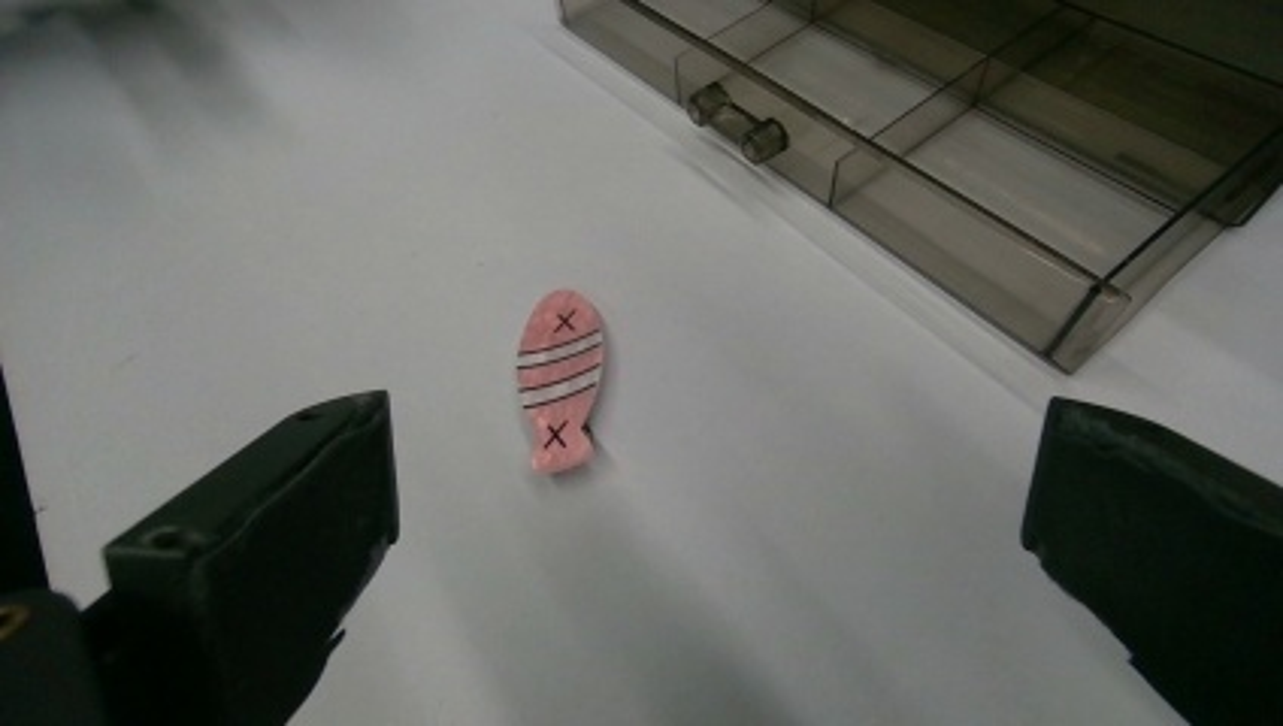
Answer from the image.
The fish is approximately 0.022 m in width.
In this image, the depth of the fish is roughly 0.178 m.
